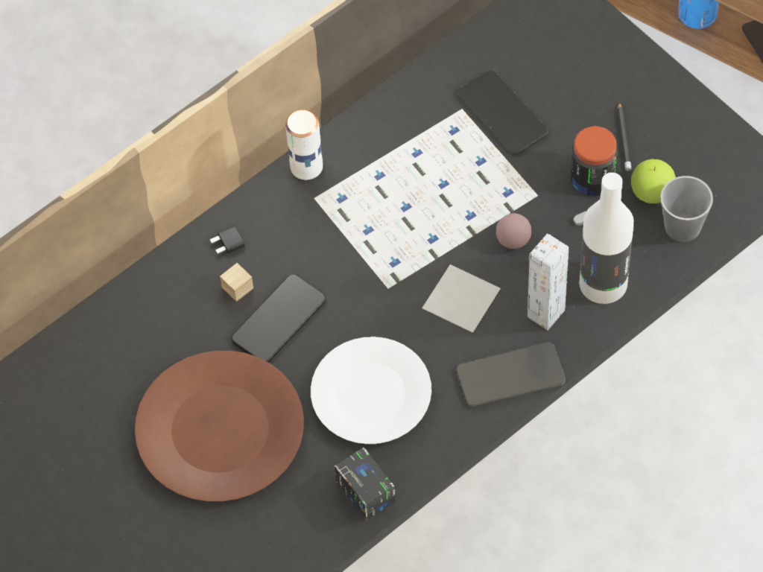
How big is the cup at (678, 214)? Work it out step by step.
Real size ≈ 10.1 cm
Endpoints: (669, 236), (695, 178)
Apparent size = √((695 − 669)² + (236 − 178)²) = 64 px
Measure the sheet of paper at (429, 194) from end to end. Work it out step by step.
Real size ≈ 29.4 cm
Endpoints: (351, 243), (498, 151)
Apparent size = √((498 − 351)² + (243 − 151)²) = 173 px
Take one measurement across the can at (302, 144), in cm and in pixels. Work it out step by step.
Real size ≈ 5.3 cm
Endpoints: (287, 146), (320, 143)
Apparent size = √((320 − 287)² + (146 − 143)²) = 33 px
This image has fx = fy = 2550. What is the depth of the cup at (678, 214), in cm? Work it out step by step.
Depth = focal length × real size / apparent size = 2550 × 10.1 / 64 = 402.4 cm
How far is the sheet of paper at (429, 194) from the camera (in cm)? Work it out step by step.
Depth = focal length × real size / apparent size = 2550 × 29.4 / 173 = 433.4 cm
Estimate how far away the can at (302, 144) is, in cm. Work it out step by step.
Depth = focal length × real size / apparent size = 2550 × 5.3 / 33 = 409.5 cm
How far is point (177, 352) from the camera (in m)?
4.02
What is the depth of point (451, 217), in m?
4.13
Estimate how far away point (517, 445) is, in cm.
485.2
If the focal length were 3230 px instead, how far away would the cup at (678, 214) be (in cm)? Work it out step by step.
Depth = focal length × real size / apparent size = 3230 × 10.1 / 64 = 509.7 cm
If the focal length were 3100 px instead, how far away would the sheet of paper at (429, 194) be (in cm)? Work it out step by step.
Depth = focal length × real size / apparent size = 3100 × 29.4 / 173 = 526.8 cm
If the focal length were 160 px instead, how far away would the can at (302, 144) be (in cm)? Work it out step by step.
Depth = focal length × real size / apparent size = 160 × 5.3 / 33 = 25.7 cm
